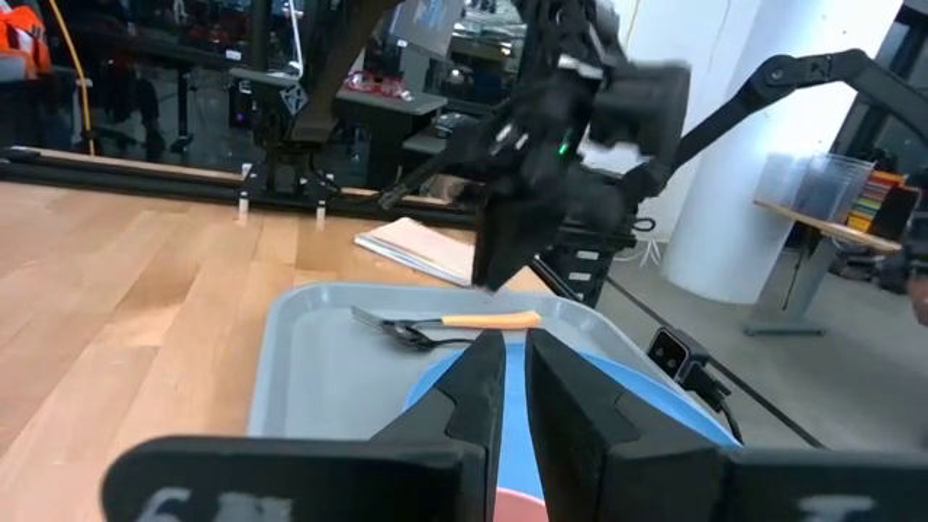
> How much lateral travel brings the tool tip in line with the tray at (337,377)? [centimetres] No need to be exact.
left by 12
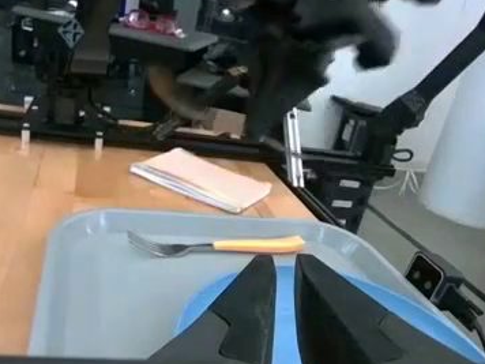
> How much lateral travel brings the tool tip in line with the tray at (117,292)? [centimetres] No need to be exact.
left by 12
